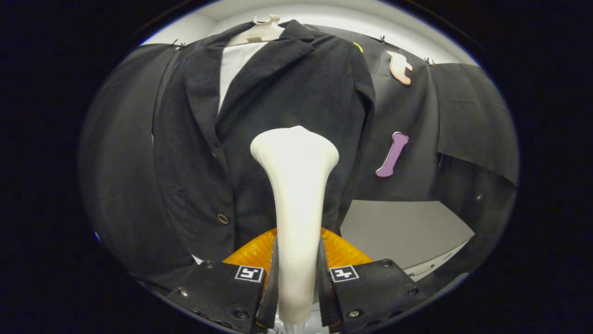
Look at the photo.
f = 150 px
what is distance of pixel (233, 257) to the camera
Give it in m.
0.083 m
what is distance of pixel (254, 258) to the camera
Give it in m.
0.085 m
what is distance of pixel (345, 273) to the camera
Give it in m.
0.063 m
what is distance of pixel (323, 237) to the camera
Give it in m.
0.121 m
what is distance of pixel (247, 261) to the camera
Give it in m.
0.081 m
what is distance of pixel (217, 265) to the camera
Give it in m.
0.064 m
